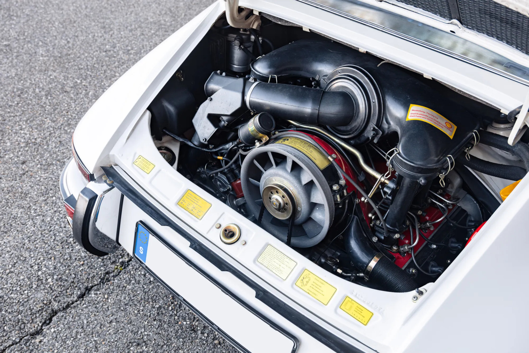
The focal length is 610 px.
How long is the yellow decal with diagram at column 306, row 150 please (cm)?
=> 12 cm
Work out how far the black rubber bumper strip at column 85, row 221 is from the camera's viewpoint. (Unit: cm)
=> 142 cm
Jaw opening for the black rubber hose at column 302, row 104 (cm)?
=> 8 cm
